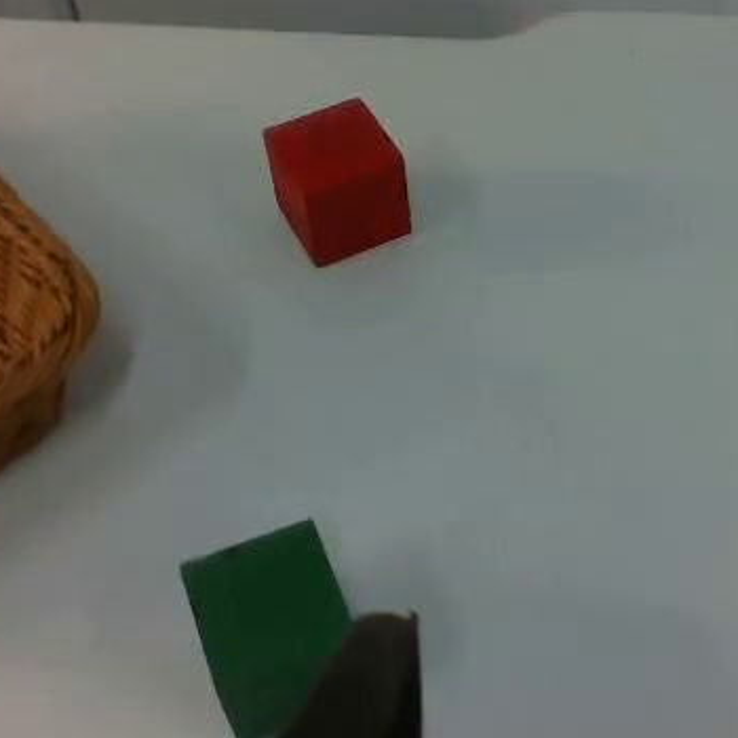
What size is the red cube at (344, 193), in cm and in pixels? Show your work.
Real span ≈ 6.8 cm
Edges: (317, 110), (364, 252)
Span in pixels = sqrt((364 - 317)^2 + (252 - 110)^2) = 150 px
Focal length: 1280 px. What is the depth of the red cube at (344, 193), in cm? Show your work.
Depth = focal length * real span / span in pixels = 1280 * 6.8 / 150 = 58.0 cm
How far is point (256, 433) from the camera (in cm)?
53.5
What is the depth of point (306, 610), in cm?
42.8
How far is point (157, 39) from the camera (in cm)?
70.7
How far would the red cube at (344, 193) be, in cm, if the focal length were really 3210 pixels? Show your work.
Depth = focal length * real span / span in pixels = 3210 * 6.8 / 150 = 145.5 cm
